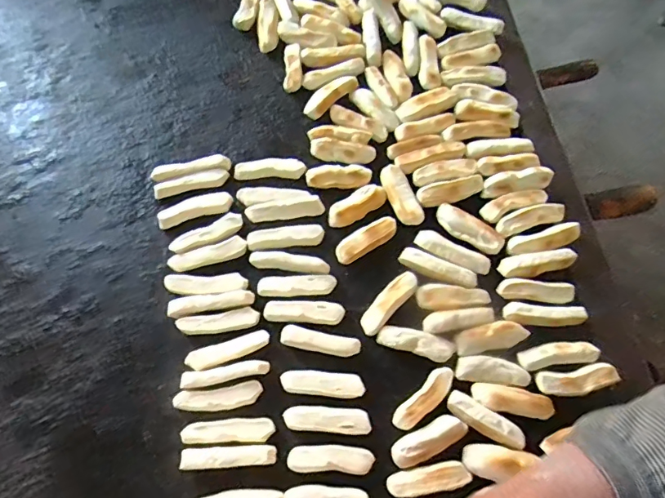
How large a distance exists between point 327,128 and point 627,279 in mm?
1427

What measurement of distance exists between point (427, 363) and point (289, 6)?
41.9cm

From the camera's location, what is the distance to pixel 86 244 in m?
0.446

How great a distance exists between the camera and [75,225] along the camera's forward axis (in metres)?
0.452

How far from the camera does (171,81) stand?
1.702 feet

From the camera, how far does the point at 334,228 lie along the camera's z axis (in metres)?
0.461

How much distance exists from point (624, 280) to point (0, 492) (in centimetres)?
167.4

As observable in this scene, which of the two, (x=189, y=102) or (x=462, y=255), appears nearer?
(x=462, y=255)

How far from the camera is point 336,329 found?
1.383 feet

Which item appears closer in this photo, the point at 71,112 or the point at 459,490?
the point at 459,490

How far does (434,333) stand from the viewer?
41.8 centimetres

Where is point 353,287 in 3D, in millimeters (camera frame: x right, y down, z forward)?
(19, 36, 446)

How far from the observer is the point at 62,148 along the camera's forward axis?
480mm

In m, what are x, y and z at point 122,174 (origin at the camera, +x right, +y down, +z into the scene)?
(-0.206, -0.074, 0.475)

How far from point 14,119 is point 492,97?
0.496m

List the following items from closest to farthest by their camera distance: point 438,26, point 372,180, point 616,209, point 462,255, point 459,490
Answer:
point 459,490, point 462,255, point 372,180, point 438,26, point 616,209

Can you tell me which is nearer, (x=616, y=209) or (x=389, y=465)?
(x=389, y=465)

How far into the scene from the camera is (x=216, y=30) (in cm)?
55.1

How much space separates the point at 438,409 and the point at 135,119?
0.407m

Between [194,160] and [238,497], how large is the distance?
0.302 meters

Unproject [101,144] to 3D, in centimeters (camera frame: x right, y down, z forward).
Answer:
(-23.2, -10.5, 48.5)

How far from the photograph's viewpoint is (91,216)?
455 millimetres

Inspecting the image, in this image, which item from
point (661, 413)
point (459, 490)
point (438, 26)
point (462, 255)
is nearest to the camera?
point (661, 413)
